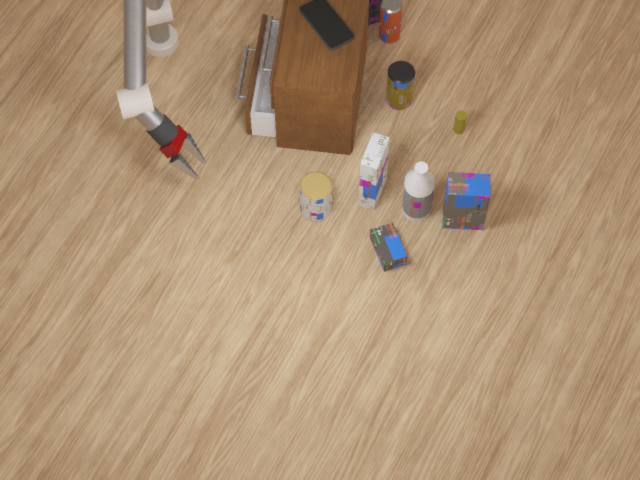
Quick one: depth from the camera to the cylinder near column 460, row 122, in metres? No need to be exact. 3.3
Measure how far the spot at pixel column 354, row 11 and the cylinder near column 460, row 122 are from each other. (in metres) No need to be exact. 0.4
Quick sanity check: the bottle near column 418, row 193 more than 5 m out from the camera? No.
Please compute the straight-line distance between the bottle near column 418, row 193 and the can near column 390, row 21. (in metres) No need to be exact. 0.5
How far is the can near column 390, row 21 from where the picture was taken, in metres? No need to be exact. 3.4
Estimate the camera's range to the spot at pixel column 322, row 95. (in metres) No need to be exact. 3.1
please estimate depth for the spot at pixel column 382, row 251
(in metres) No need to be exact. 3.2
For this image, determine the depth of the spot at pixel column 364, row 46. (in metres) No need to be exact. 3.4
